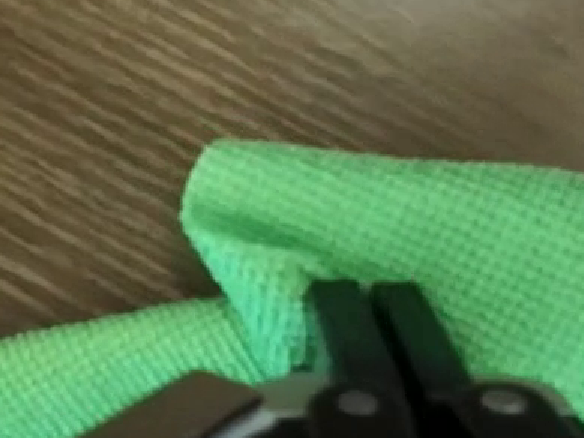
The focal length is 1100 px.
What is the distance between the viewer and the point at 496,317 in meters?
0.175

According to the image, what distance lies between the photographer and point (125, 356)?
6.90 inches

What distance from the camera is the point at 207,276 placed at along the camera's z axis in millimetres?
188

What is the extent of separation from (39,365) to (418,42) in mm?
84

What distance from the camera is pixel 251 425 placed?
0.382 feet

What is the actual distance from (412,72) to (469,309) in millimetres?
43

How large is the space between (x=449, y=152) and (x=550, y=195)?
22mm

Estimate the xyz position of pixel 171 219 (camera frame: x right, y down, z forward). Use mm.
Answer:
(-21, 0, 188)

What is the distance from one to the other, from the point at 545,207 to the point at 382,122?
0.033m

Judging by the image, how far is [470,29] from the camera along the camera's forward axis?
0.634 feet

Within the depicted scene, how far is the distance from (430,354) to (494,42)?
0.072 m

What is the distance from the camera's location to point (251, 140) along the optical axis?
0.616ft

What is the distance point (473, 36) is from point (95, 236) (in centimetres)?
7.3

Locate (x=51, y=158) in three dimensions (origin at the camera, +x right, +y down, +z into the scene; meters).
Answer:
(-0.042, -0.011, 0.188)

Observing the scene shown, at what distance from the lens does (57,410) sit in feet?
0.569

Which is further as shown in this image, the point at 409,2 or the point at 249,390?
the point at 409,2

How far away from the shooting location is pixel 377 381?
130 millimetres

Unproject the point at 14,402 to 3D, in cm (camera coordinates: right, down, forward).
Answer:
(-4.5, 3.0, 17.3)

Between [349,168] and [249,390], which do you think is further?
[349,168]

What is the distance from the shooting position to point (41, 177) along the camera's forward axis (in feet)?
0.615

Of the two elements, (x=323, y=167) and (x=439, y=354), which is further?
(x=323, y=167)
